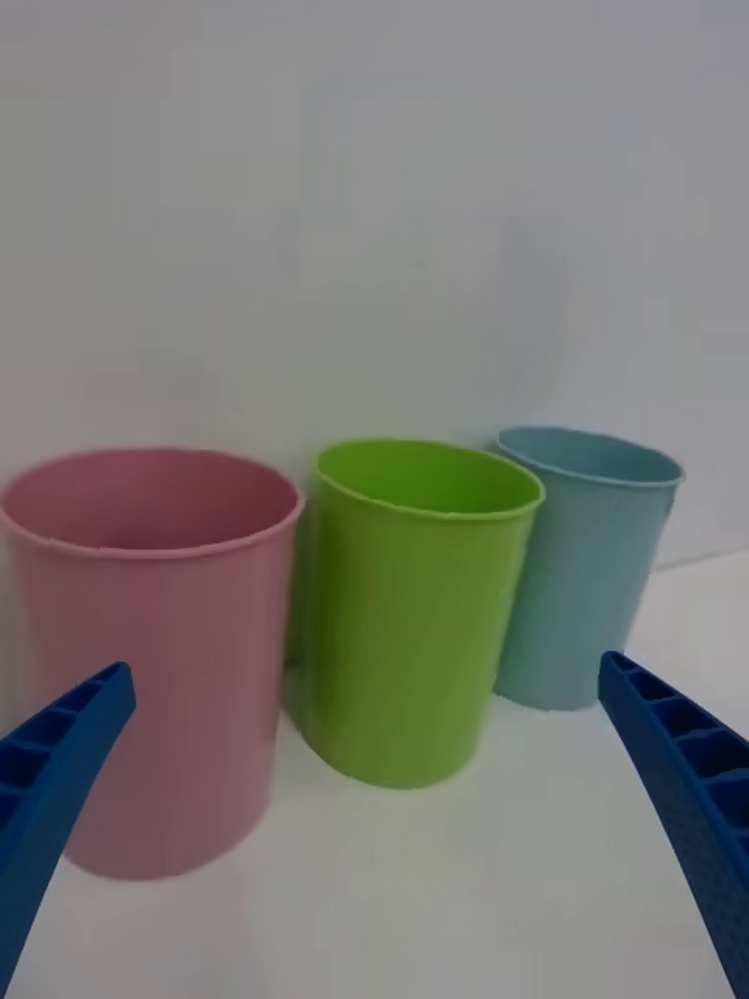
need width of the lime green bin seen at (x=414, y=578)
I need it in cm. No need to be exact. Approximately 14 centimetres.
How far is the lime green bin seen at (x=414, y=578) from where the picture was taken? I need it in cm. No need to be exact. Approximately 38 centimetres.
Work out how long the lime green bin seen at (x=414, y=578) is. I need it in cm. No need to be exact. Approximately 26 centimetres.
